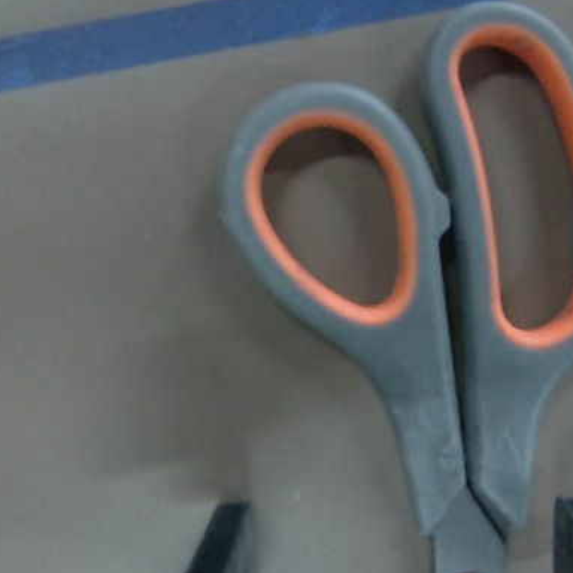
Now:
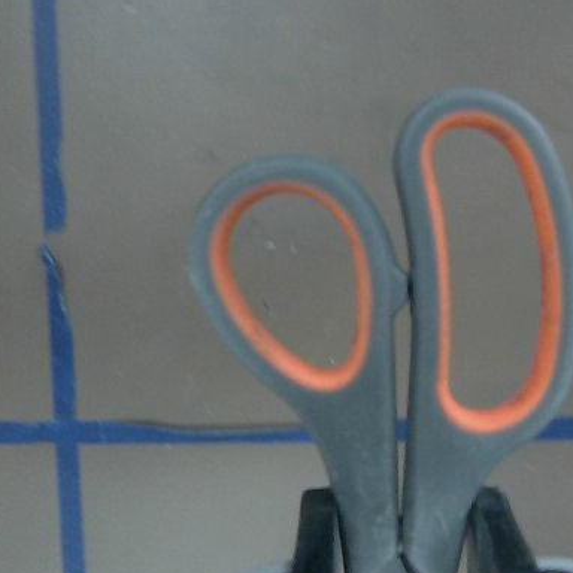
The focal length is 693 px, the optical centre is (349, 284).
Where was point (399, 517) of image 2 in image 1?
moved
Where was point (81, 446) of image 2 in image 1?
out of view
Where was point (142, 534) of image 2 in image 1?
out of view
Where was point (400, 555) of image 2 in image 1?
moved
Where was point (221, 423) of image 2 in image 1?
out of view
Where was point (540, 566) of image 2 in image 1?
on the gripper
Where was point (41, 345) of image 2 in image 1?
out of view
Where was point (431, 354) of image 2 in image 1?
moved
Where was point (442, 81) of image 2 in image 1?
out of view
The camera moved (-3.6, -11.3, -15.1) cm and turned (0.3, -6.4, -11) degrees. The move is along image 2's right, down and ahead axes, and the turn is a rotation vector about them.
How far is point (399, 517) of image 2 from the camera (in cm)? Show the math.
Match in image 1: it moved, so can't triangulate
Depth by eye: about 15.2 cm
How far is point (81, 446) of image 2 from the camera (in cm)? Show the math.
Match in image 1: out of view, so can't triangulate
Depth by eye: about 29.7 cm
